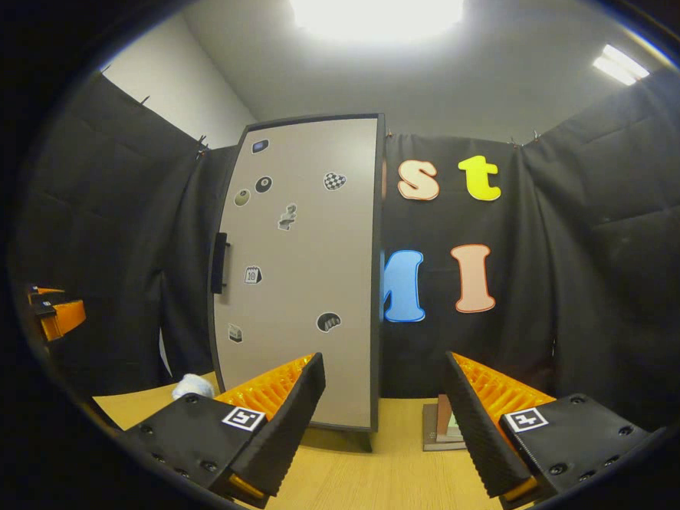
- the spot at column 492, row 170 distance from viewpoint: 91.6 cm.
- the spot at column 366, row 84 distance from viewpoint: 176.3 cm.
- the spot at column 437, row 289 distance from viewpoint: 91.5 cm.
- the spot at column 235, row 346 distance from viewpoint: 48.2 cm.
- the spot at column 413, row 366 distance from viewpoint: 90.3 cm.
